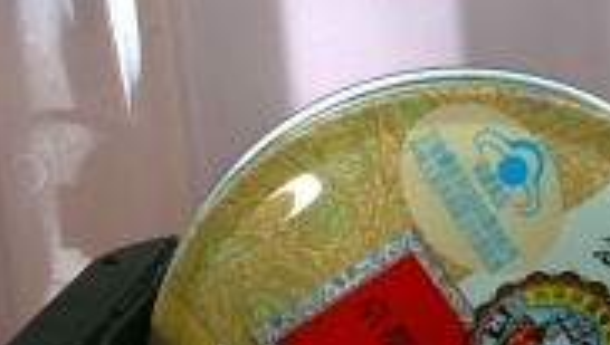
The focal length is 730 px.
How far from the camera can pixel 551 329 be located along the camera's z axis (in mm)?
64

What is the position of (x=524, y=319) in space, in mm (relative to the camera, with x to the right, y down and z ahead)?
(20, 13, 64)

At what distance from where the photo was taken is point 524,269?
6.3 cm

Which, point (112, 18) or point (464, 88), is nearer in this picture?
point (464, 88)

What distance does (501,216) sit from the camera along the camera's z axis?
2.49 inches

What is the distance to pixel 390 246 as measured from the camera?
0.07 m

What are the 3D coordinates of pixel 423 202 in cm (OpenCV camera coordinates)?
(1.1, 0.3, 6.4)

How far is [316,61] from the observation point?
234 mm

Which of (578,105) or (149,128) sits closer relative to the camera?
(578,105)

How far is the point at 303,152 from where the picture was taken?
6.7cm

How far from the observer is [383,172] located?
0.07 m

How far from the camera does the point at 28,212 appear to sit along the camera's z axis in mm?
244

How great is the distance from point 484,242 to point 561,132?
1.2 cm

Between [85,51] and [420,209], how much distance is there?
0.641 feet

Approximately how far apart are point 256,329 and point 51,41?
0.636 ft

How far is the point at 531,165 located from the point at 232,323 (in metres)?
0.03

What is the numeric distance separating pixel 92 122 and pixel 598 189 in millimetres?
201

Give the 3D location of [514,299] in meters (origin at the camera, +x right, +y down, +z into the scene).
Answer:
(0.019, 0.012, 0.064)

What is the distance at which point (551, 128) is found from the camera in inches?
2.46

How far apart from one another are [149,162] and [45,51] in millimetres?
46

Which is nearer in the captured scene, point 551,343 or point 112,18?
point 551,343
